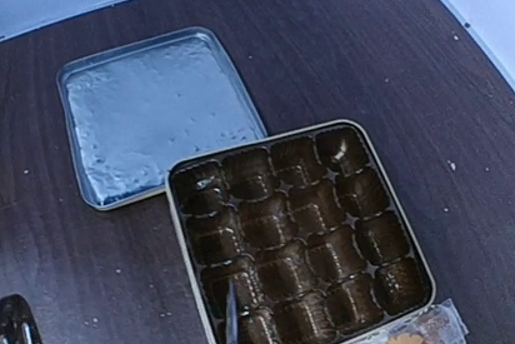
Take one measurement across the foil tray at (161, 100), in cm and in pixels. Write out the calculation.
Actual span ≈ 18.9 cm
Edge pixels: (71, 142), (243, 84)
Span in pixels = √((243 − 71)² + (142 − 84)²) = 182 px
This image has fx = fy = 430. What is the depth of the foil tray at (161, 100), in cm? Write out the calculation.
Depth = focal length × actual span ÷ span in pixels = 430 × 18.9 ÷ 182 = 44.7 cm
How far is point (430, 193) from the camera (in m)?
0.404
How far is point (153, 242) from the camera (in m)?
0.371
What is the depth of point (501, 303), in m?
0.349
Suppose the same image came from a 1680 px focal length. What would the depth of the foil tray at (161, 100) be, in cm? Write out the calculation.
Depth = focal length × actual span ÷ span in pixels = 1680 × 18.9 ÷ 182 = 174.5 cm
